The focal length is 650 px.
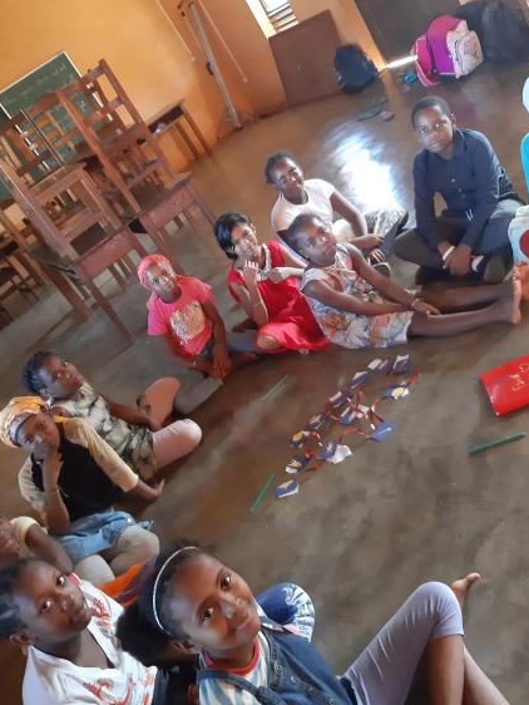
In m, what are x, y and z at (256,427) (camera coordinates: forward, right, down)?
(3.44, -0.04, 0.39)

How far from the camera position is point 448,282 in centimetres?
347

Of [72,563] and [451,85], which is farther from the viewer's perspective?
[451,85]

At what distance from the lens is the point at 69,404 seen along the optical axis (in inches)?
127

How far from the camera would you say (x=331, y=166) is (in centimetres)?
584

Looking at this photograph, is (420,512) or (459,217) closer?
(420,512)

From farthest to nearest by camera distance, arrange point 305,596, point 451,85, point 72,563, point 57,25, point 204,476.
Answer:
point 57,25 > point 451,85 > point 204,476 > point 72,563 > point 305,596

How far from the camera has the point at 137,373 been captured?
4.72 metres

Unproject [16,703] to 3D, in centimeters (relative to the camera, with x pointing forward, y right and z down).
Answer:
(277, -103, 145)

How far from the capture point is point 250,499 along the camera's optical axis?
3017 millimetres

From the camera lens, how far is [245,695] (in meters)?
1.36

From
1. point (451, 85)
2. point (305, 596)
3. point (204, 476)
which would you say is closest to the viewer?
point (305, 596)

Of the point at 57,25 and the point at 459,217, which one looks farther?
the point at 57,25

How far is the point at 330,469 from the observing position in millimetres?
2862

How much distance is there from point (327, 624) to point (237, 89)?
9.62 metres

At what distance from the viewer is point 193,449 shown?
3.57m

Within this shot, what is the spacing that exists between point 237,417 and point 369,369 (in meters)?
0.80

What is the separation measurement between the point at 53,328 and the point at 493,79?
15.9 feet

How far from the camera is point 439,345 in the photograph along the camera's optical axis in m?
3.07

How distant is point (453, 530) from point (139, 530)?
1404mm

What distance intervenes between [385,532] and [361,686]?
2.50 feet

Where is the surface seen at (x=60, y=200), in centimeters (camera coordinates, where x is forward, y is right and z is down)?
(673, -213, -159)

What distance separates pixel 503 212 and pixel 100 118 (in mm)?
3259
